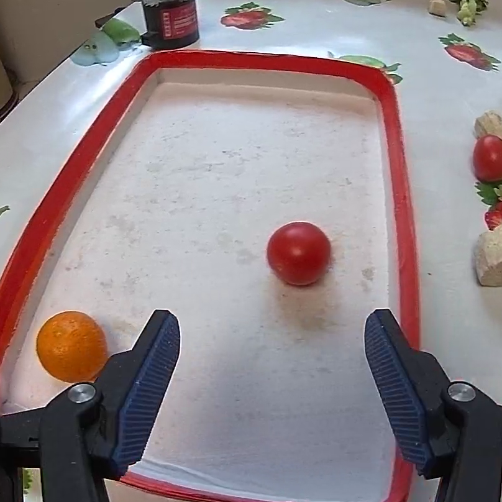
shallower of the red label at pixel 170,18 and the orange at pixel 71,346	the orange
shallower of the red tomato at pixel 298,253 and the red-rimmed tray at pixel 399,182	the red tomato
required jaw opening for the red tomato at pixel 298,253	3.2 centimetres
